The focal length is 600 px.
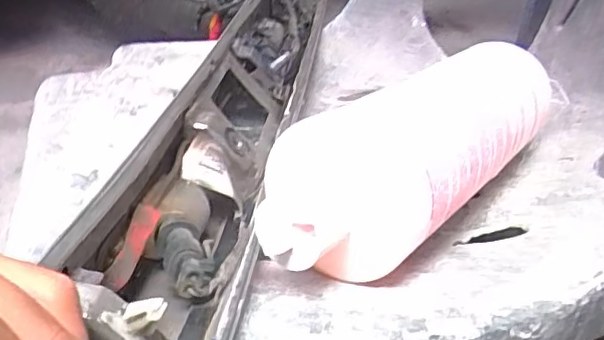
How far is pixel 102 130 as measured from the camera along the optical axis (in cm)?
40.2

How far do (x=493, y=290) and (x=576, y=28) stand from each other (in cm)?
23.6

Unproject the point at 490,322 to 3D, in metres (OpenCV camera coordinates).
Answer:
(0.078, 0.063, 0.248)

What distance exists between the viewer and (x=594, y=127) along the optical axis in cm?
38.8

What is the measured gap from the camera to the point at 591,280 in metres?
0.255

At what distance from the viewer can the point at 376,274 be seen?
268mm

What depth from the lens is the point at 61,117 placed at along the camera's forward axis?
404 mm

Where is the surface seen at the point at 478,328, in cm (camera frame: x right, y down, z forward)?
(7.3, 6.5, 24.7)

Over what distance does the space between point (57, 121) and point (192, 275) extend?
0.221 metres

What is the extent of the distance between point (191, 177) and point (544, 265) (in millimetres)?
175

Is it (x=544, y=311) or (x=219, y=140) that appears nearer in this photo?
(x=544, y=311)

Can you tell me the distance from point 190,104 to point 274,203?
8.0 cm

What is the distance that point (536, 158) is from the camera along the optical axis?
0.400 m

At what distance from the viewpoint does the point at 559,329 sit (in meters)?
0.257

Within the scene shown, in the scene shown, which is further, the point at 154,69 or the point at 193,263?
the point at 154,69

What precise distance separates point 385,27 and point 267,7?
4.13 inches

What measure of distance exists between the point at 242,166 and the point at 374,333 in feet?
0.388

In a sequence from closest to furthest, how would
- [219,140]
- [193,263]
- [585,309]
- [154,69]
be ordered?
[193,263] → [585,309] → [219,140] → [154,69]

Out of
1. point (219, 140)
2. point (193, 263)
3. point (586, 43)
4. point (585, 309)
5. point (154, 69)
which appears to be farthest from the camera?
point (154, 69)

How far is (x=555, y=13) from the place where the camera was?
42.7 centimetres

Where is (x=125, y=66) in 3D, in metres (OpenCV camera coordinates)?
(-0.140, -0.082, 0.474)

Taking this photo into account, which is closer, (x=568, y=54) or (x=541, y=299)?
(x=541, y=299)

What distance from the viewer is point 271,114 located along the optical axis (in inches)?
15.44
